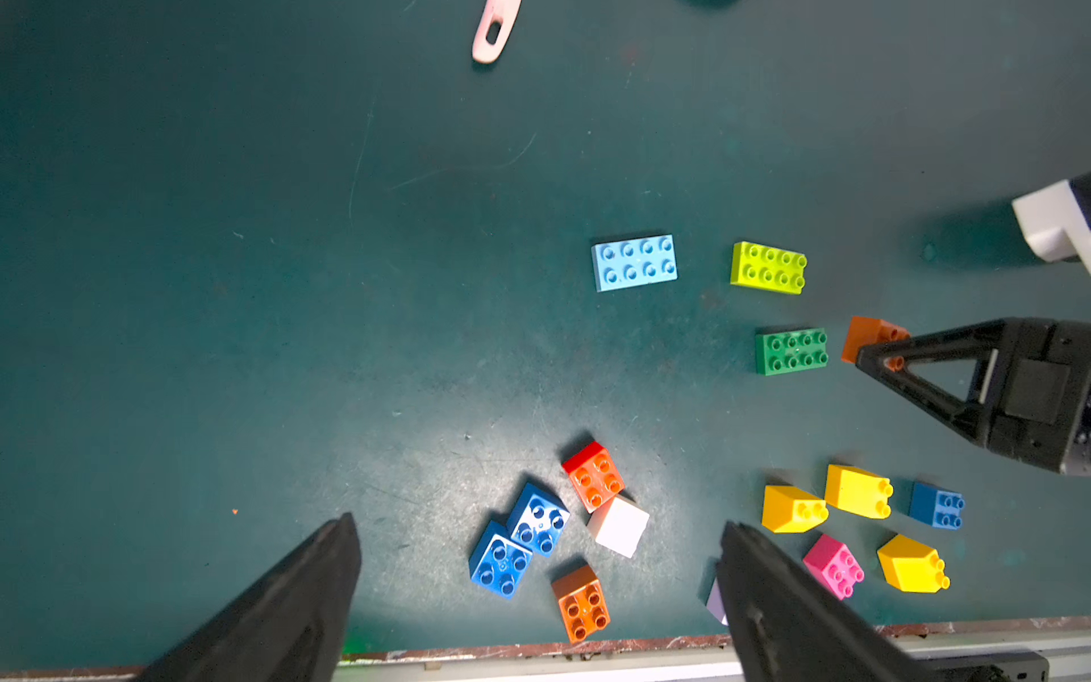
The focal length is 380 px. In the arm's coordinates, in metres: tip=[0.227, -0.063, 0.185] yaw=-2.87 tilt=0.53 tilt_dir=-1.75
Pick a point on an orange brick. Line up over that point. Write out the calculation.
Orange brick: pixel (577, 590)
Going straight down, the gripper lands at: (478, 412)
Offset right in the image ≈ 0.067 m
Offset up in the image ≈ -0.118 m
Image right, in the arm's axes = (cos(yaw), sin(yaw)) = (cos(-2.87), sin(-2.87)) = (-0.963, -0.268)
Image up, in the arm's axes = (-sin(yaw), cos(yaw)) = (0.268, -0.963)
Move = offset right × image right + offset up × image up = 0.067 × (-0.963, -0.268) + (-0.118) × (0.268, -0.963) = (-0.096, 0.096) m
New position = tip + move = (0.227, -0.063) + (-0.096, 0.096) = (0.131, 0.033) m
Length of the move = √((-0.096)² + 0.096²) = 0.136 m
Lined up before the move (within 0.02 m)? 0.136 ≥ 0.02, so no
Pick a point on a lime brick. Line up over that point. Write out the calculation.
Lime brick: pixel (767, 268)
Going straight down, the gripper lands at: (478, 412)
Offset right in the image ≈ 0.230 m
Offset up in the image ≈ 0.098 m
Image right, in the arm's axes = (cos(yaw), sin(yaw)) = (cos(-2.87), sin(-2.87)) = (-0.963, -0.268)
Image up, in the arm's axes = (-sin(yaw), cos(yaw)) = (0.268, -0.963)
Move = offset right × image right + offset up × image up = 0.230 × (-0.963, -0.268) + 0.098 × (0.268, -0.963) = (-0.195, -0.156) m
New position = tip + move = (0.227, -0.063) + (-0.195, -0.156) = (0.032, -0.219) m
Length of the move = √((-0.195)² + (-0.156)²) = 0.250 m
Lined up before the move (within 0.02 m)? 0.250 ≥ 0.02, so no
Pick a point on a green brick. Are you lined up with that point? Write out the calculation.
Green brick: pixel (793, 351)
Going straight down, the gripper lands at: (478, 412)
Offset right in the image ≈ 0.254 m
Offset up in the image ≈ 0.035 m
Image right, in the arm's axes = (cos(yaw), sin(yaw)) = (cos(-2.87), sin(-2.87)) = (-0.963, -0.268)
Image up, in the arm's axes = (-sin(yaw), cos(yaw)) = (0.268, -0.963)
Move = offset right × image right + offset up × image up = 0.254 × (-0.963, -0.268) + 0.035 × (0.268, -0.963) = (-0.235, -0.102) m
New position = tip + move = (0.227, -0.063) + (-0.235, -0.102) = (-0.008, -0.165) m
Length of the move = √((-0.235)² + (-0.102)²) = 0.256 m
Lined up (within 0.02 m)? 0.256 ≥ 0.02, so no
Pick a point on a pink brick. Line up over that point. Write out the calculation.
Pink brick: pixel (831, 562)
Going straight down, the gripper lands at: (478, 412)
Offset right in the image ≈ 0.289 m
Offset up in the image ≈ -0.129 m
Image right, in the arm's axes = (cos(yaw), sin(yaw)) = (cos(-2.87), sin(-2.87)) = (-0.963, -0.268)
Image up, in the arm's axes = (-sin(yaw), cos(yaw)) = (0.268, -0.963)
Move = offset right × image right + offset up × image up = 0.289 × (-0.963, -0.268) + (-0.129) × (0.268, -0.963) = (-0.313, 0.047) m
New position = tip + move = (0.227, -0.063) + (-0.313, 0.047) = (-0.086, -0.016) m
Length of the move = √((-0.313)² + 0.047²) = 0.317 m
Lined up before the move (within 0.02 m)? 0.317 ≥ 0.02, so no
